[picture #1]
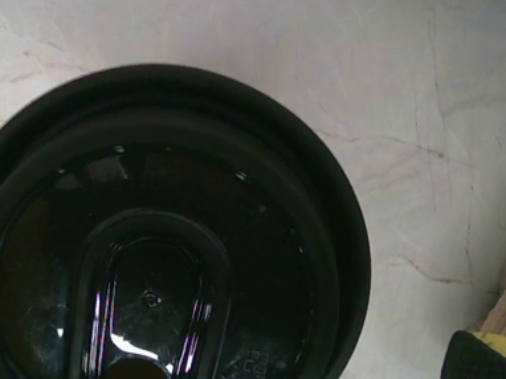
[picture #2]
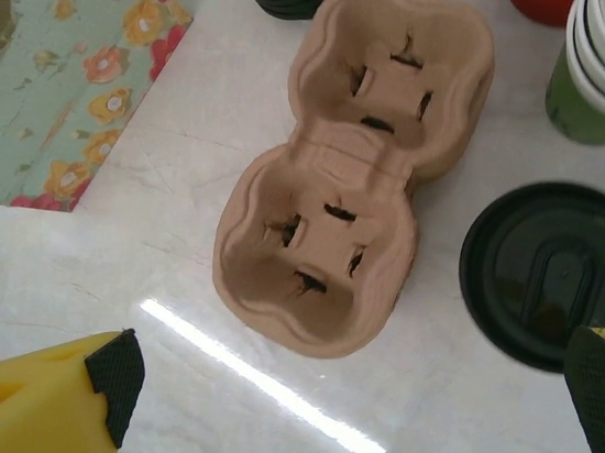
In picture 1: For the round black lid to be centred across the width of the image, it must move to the right.
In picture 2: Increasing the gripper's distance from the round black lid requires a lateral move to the left.
